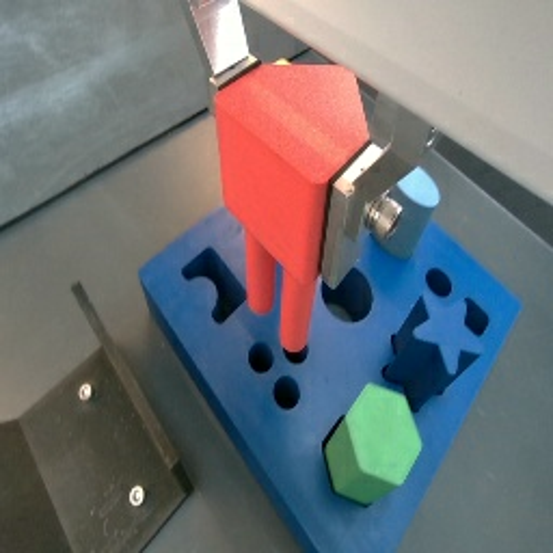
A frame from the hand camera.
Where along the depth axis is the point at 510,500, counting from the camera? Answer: 26.2 centimetres
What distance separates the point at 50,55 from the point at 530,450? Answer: 52.9 centimetres
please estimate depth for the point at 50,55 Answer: 34.4 centimetres
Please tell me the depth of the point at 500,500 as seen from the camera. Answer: 26.1 centimetres
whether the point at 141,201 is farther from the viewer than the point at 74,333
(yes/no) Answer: yes
